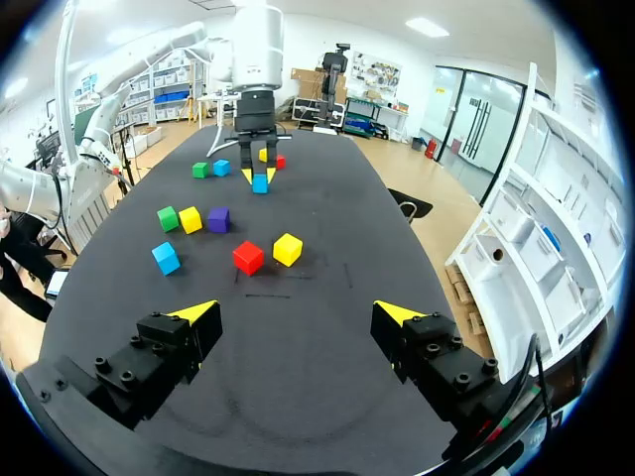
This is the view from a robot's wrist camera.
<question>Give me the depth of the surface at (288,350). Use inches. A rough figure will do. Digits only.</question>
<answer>8</answer>
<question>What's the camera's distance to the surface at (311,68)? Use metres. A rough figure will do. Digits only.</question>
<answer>3.27</answer>
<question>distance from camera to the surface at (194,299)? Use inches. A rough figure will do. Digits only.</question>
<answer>9</answer>
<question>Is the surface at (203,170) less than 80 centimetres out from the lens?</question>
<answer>yes</answer>
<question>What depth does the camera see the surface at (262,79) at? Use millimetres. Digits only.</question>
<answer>295</answer>
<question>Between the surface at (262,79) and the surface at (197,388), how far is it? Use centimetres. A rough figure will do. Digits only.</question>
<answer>46</answer>
